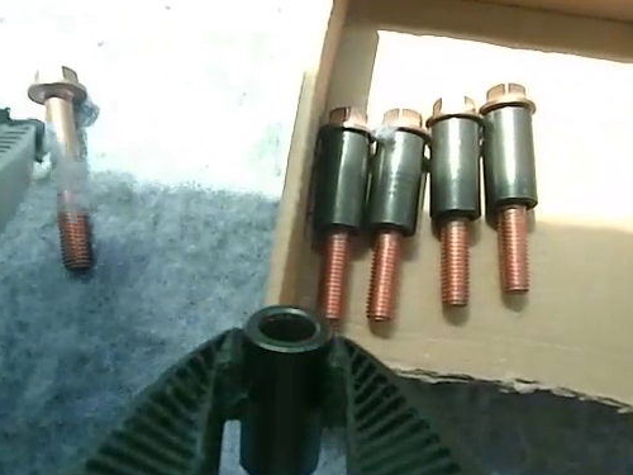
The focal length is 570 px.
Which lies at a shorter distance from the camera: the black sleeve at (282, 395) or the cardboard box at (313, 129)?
black sleeve

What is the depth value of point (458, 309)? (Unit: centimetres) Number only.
20.2

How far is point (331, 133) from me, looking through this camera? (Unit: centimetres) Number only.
19.9

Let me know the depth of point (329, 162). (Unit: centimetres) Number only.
19.7

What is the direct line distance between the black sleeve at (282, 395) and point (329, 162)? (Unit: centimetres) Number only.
10.3

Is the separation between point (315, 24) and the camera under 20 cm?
Yes.

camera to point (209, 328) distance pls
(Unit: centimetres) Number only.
19.9

